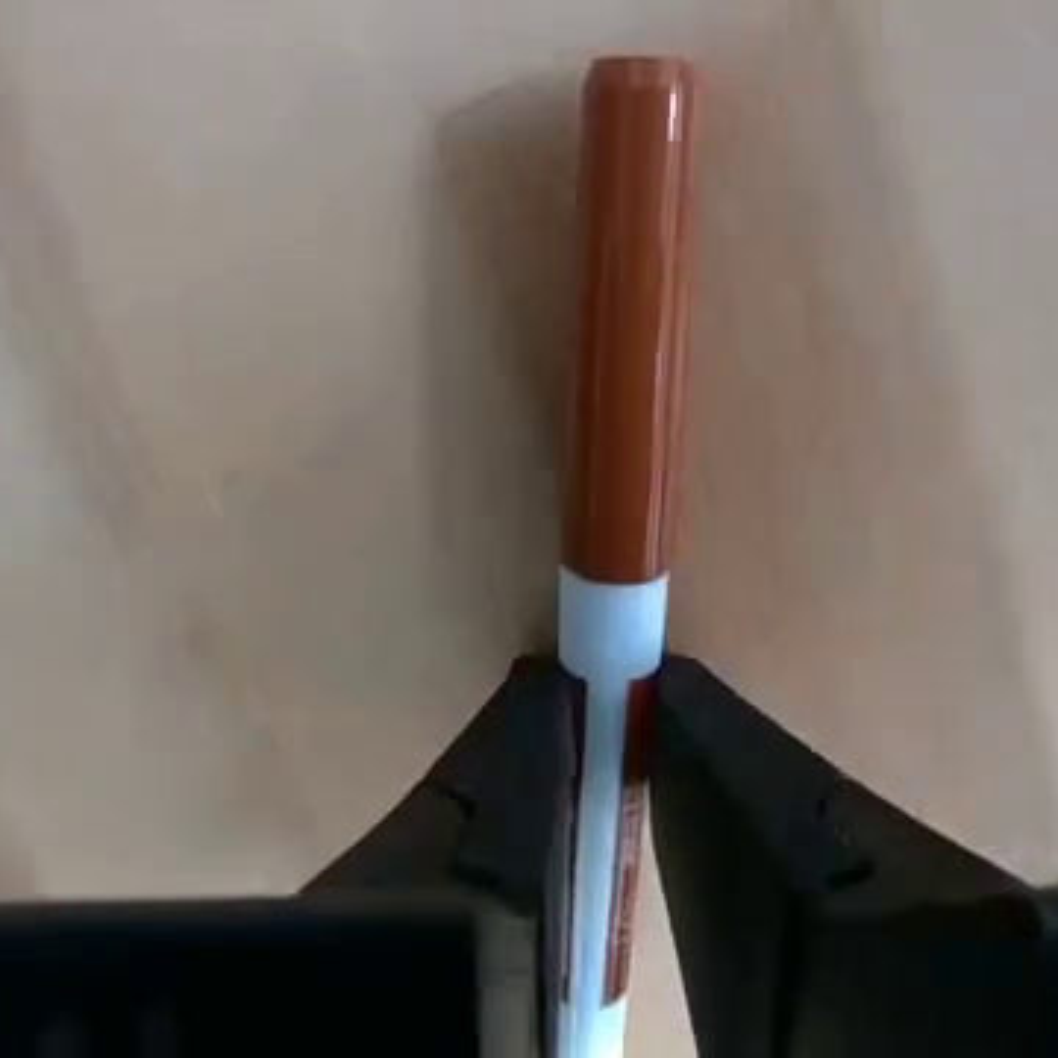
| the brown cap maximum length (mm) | 45 |
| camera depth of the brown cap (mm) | 77 |
